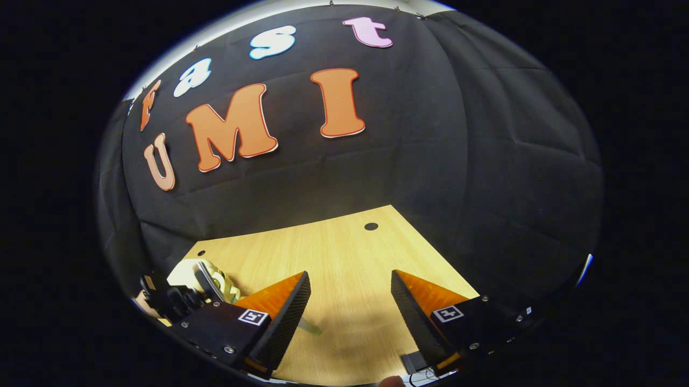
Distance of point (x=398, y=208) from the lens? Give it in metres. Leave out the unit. 0.817
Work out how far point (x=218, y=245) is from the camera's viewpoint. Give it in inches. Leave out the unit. 26.4
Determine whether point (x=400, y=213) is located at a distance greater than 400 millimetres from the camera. Yep.
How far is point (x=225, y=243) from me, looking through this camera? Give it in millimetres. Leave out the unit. 684
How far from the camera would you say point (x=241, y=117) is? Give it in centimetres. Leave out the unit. 47.5
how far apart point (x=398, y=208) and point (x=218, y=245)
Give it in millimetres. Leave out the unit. 935
